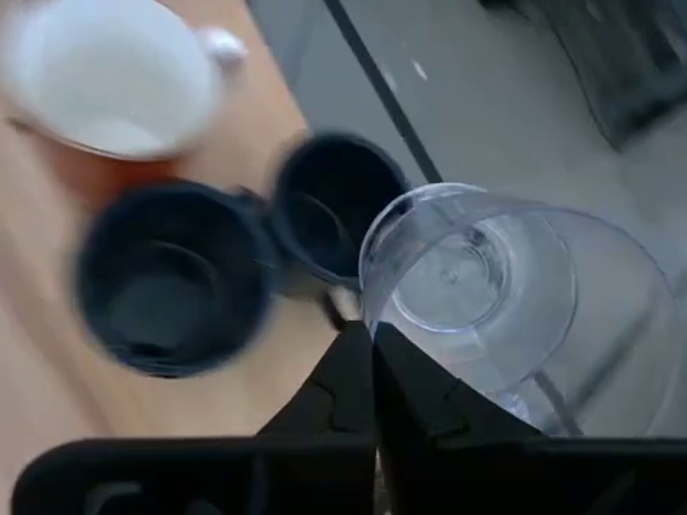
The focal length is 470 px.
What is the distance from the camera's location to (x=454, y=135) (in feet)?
6.02

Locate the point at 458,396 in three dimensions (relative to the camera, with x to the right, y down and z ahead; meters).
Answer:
(0.017, 0.021, 0.070)

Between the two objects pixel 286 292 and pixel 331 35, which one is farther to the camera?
pixel 331 35

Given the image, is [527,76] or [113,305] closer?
[113,305]

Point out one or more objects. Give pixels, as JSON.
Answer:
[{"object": "small clear plastic cup", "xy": [494, 292]}]

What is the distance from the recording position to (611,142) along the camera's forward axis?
225.1 centimetres

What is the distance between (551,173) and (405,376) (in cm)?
215.5

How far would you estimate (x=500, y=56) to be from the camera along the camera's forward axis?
82.23 inches

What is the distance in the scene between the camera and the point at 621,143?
2285 millimetres

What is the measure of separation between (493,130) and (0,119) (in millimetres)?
1814

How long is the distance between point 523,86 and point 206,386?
217.3cm

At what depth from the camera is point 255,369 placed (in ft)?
1.07

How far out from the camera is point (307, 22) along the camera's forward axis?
174.8cm

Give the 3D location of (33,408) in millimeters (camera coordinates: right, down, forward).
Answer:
(-260, 127, 381)

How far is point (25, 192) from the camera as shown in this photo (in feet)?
1.39

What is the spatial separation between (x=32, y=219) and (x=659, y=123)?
2865 millimetres

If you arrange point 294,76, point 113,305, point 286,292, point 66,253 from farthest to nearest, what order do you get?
point 294,76 > point 66,253 > point 286,292 > point 113,305

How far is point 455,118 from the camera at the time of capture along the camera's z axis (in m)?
1.87
